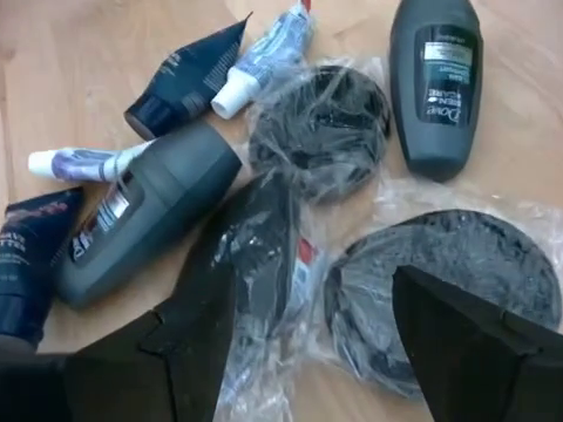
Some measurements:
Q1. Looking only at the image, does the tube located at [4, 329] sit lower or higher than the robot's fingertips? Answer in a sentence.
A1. The tube located at [4, 329] is lower in the image.

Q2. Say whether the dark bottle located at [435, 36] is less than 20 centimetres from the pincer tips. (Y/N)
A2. Y

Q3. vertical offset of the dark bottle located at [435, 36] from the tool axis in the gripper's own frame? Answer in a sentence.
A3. The gripper's vertical error to the dark bottle located at [435, 36], expressed in its own frame, is 7.2 centimetres up.

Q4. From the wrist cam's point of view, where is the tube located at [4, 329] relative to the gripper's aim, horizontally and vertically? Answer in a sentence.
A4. To center the tube located at [4, 329] on the tool axis, the gripper moves 12.3 centimetres left and 4.5 centimetres down.

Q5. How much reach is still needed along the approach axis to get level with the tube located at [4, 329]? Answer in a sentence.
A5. In the pointing direction, the distance still to close between the jaws and the tube located at [4, 329] is 3.3 centimetres.

